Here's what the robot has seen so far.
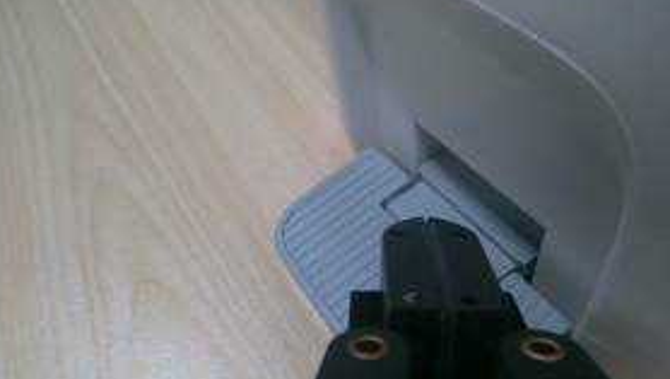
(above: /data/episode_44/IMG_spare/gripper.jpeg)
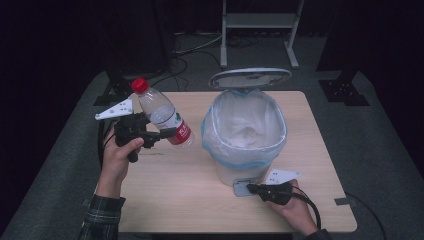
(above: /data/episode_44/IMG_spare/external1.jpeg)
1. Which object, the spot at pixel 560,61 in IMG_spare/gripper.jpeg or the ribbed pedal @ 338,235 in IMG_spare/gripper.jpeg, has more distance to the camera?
the ribbed pedal @ 338,235 in IMG_spare/gripper.jpeg
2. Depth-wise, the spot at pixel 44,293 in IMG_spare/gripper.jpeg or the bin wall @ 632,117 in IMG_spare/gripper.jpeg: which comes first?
the bin wall @ 632,117 in IMG_spare/gripper.jpeg
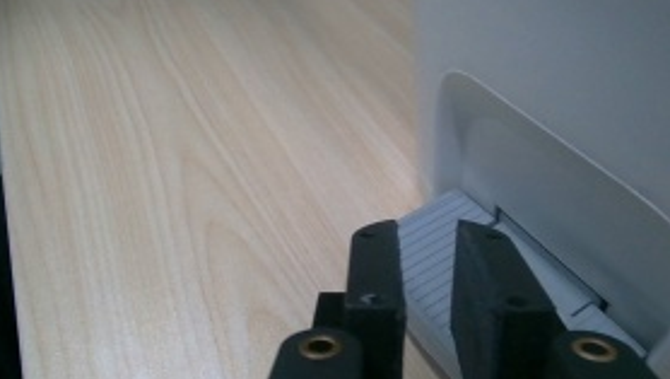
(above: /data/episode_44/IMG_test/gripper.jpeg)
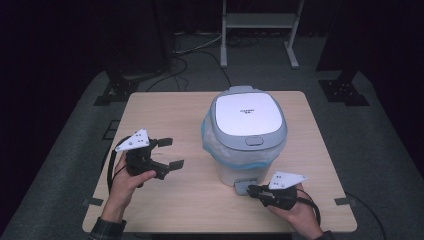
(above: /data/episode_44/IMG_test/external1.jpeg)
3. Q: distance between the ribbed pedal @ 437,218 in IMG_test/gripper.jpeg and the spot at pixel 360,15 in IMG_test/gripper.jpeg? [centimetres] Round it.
18 centimeters
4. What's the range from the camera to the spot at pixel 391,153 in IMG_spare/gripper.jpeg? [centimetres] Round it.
13 centimeters
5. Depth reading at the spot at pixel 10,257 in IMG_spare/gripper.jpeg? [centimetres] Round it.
15 centimeters
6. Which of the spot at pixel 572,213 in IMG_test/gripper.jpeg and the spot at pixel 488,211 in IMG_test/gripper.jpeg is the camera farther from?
the spot at pixel 488,211 in IMG_test/gripper.jpeg
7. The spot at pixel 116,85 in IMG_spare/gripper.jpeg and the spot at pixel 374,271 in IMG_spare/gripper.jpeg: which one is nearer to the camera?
the spot at pixel 374,271 in IMG_spare/gripper.jpeg
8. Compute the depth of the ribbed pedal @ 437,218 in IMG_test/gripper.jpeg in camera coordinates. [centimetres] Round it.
15 centimeters
